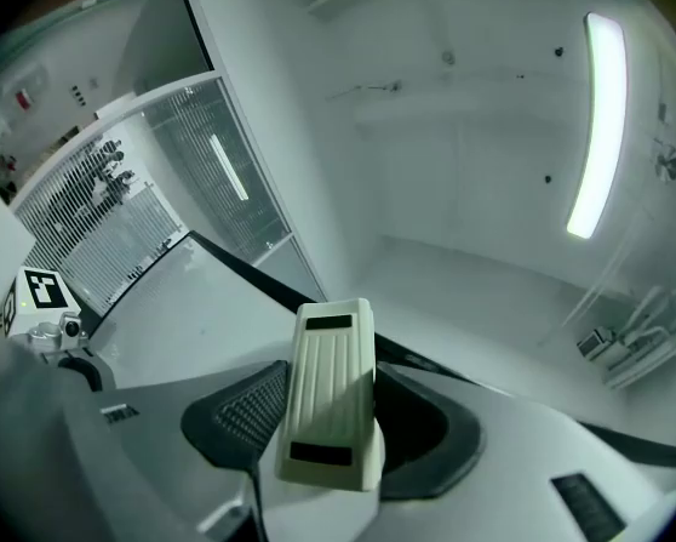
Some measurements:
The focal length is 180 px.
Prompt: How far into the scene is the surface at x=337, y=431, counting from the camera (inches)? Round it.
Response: 3 inches

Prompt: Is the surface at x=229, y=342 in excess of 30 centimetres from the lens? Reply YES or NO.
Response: NO

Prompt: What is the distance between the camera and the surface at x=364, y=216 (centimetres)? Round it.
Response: 219 centimetres

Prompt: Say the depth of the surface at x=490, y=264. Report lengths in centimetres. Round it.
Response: 178 centimetres

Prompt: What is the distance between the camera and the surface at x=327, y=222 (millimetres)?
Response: 1793 millimetres

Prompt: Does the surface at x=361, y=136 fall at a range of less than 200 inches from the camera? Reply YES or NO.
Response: YES

